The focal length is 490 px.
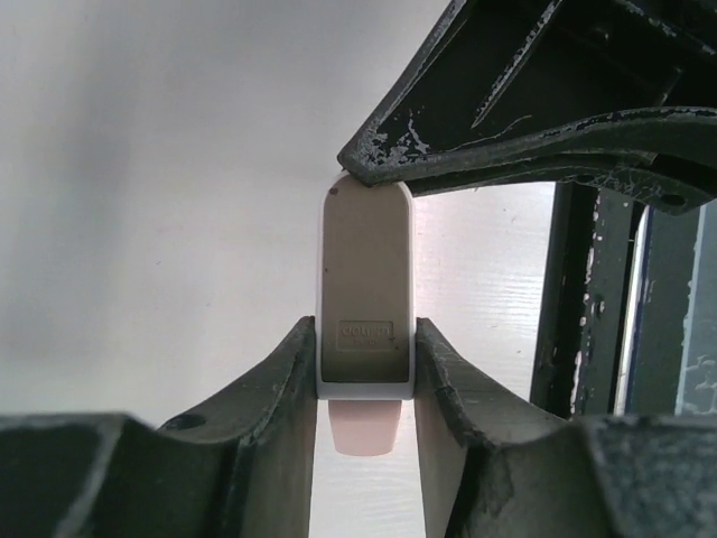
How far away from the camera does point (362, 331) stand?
0.129 metres

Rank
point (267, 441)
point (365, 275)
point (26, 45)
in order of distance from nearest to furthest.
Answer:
point (267, 441), point (365, 275), point (26, 45)

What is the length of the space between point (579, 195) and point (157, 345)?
0.307 metres

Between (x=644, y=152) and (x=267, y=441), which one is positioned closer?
(x=267, y=441)

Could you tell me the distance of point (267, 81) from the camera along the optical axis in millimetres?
267

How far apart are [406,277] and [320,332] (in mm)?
27

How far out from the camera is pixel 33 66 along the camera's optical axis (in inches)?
8.93

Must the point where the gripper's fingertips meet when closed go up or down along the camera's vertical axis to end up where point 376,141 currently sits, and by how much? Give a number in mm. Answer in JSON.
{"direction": "up", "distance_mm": 54}

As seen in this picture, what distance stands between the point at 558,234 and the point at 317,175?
0.619 ft

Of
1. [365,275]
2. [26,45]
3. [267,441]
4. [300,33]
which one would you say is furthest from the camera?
[300,33]

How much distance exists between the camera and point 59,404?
236 millimetres

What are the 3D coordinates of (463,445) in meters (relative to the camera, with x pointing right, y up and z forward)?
(0.014, -0.023, 0.062)

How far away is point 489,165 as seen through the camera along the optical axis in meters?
0.138

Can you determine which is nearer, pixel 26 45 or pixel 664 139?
pixel 664 139

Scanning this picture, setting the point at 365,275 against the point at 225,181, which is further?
the point at 225,181

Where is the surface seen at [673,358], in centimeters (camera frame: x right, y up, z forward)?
(26.9, -7.6, 40.0)

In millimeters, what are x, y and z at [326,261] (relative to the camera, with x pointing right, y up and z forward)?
(-9, 2, 132)

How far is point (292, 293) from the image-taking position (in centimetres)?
27.8

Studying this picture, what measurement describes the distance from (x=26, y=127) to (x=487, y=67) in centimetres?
21.1

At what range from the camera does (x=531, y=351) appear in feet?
1.137

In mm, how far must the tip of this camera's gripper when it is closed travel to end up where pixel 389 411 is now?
27

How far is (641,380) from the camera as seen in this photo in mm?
387

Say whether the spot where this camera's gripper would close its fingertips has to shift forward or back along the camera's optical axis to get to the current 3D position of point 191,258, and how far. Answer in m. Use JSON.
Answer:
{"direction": "forward", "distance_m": 0.107}

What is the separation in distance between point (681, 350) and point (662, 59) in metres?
0.356

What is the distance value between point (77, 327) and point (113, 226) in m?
0.052

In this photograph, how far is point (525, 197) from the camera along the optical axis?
0.339m

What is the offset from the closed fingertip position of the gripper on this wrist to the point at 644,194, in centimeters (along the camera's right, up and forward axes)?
(9.7, 4.5, 1.5)
